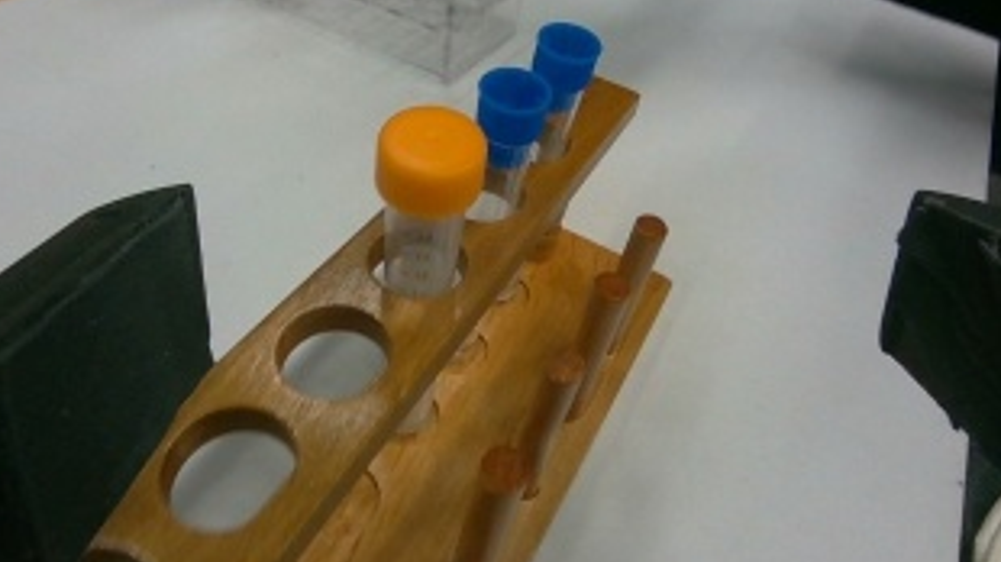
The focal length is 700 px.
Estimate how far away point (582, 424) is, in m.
0.214
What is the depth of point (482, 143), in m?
0.132
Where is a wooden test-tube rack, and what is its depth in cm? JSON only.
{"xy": [369, 508], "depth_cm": 18.7}
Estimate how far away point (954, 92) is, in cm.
43.3
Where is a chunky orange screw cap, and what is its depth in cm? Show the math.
Location: (434, 143)
Edges: (431, 108), (431, 218)
Size in the image = 218 − 108 = 110 px
Real size ≈ 2.2 cm
Depth = focal length × real size / size in the image = 700 × 2.2 / 110 = 14.0 cm
